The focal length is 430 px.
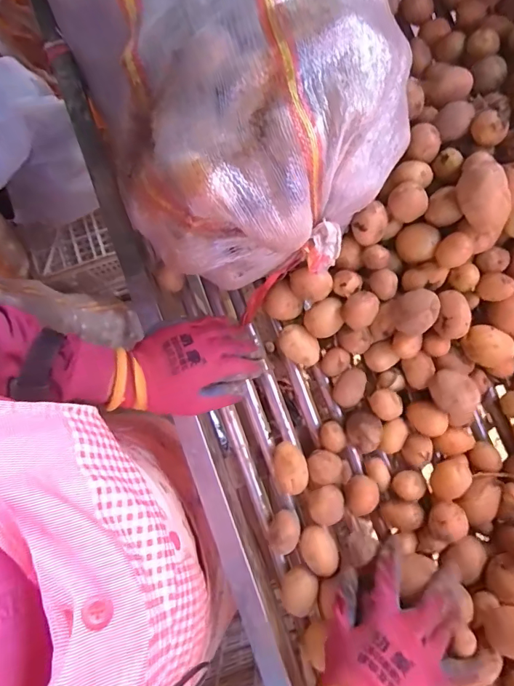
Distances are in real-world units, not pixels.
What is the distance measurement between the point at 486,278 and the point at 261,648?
457mm

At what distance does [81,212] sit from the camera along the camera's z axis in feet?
3.614

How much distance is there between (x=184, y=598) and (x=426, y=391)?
33.2 cm

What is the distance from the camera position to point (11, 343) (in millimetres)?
364

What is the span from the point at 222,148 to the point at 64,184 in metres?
0.816

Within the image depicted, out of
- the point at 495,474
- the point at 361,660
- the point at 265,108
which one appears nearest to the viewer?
the point at 265,108

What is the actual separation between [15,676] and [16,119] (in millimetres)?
917

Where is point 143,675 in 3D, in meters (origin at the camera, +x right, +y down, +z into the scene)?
(-0.060, 0.177, 0.233)

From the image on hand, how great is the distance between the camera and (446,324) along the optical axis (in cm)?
44.6

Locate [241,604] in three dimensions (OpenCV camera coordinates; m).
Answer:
(-0.016, 0.272, 0.452)

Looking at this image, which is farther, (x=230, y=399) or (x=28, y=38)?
(x=28, y=38)

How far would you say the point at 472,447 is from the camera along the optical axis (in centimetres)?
48.7

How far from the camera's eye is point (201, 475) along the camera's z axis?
452 mm

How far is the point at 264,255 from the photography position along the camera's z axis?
16.19 inches

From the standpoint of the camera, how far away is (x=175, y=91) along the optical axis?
35.9cm

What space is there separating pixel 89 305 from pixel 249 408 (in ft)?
2.401

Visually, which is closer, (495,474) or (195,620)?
(195,620)

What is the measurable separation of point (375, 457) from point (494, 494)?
13.3 centimetres

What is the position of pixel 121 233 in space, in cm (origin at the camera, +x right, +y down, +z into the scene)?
(-14.8, -12.1, 46.9)

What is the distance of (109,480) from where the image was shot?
295 millimetres

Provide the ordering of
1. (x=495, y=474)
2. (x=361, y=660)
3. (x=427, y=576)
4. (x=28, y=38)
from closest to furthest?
(x=361, y=660)
(x=427, y=576)
(x=495, y=474)
(x=28, y=38)

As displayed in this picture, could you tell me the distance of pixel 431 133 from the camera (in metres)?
0.448
